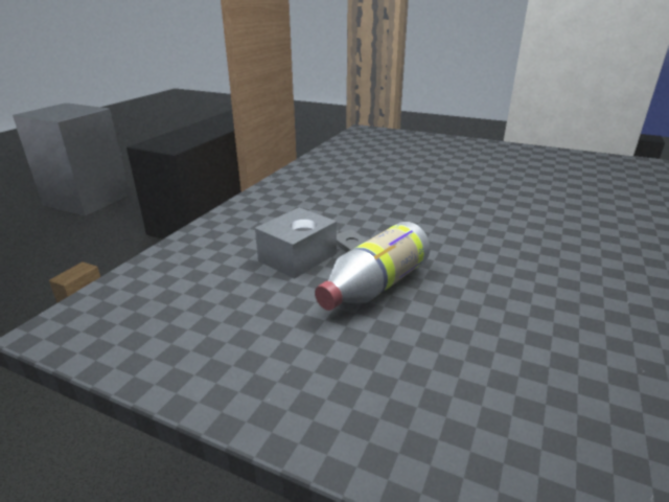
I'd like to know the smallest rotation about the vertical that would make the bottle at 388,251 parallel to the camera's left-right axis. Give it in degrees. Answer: 48°
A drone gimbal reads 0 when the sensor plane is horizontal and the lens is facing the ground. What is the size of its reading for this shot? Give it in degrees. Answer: 60°
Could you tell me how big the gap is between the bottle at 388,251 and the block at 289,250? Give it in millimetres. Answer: 58 mm
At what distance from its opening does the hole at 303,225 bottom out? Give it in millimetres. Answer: 12 mm
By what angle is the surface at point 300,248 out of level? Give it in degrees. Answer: 90°
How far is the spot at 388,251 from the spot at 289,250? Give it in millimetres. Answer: 126 mm
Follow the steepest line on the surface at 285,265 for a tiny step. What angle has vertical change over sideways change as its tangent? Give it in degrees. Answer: 90°
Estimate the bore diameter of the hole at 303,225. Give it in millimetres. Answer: 35 mm
